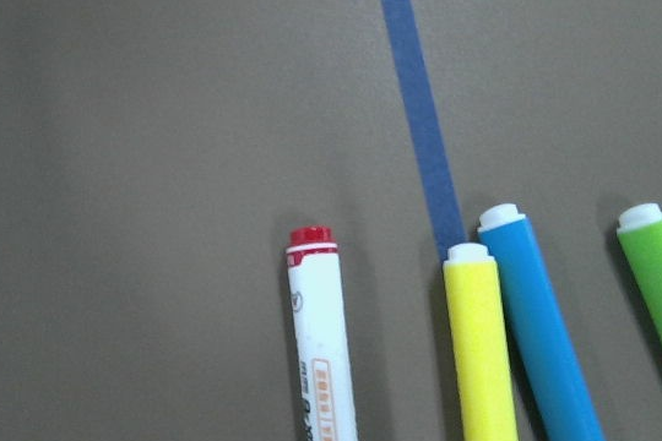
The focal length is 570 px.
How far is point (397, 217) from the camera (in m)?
0.171
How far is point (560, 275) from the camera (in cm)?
17.2
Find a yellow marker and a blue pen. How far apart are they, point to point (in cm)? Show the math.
Yellow marker: pixel (470, 268), depth ≈ 15.7 cm
Blue pen: pixel (535, 317), depth ≈ 15.8 cm
Offset in the image plane ≈ 2.3 cm
Depth offset = 15.8 − 15.7 = 0.1 cm
Total distance = √(offset in the image plane² + depth offset²) = √(2.3² + 0.1²) = 2.3 cm
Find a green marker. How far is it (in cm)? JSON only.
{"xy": [649, 238], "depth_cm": 16.2}
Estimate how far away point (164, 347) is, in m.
0.165
